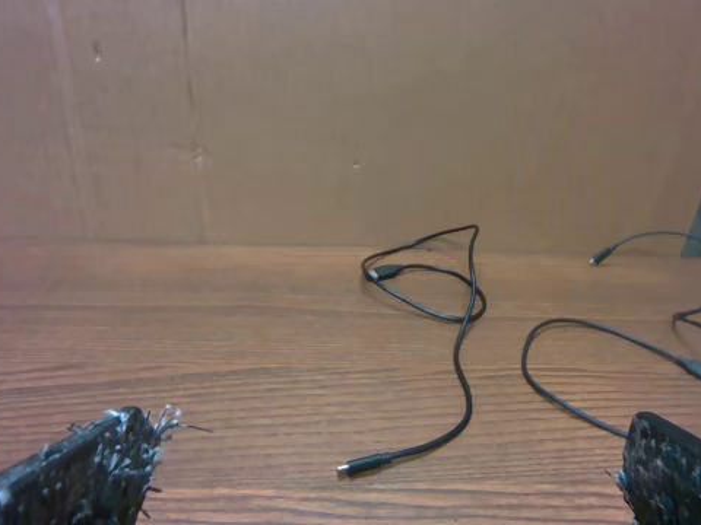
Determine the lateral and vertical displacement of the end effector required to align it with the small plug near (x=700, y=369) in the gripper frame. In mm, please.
To center the small plug near (x=700, y=369) on the tool axis, the gripper moves 273 mm right and 195 mm down.
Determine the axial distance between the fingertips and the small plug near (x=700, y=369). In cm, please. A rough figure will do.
For the fingertips to be even with the small plug near (x=700, y=369), the arm must advance 28 cm.
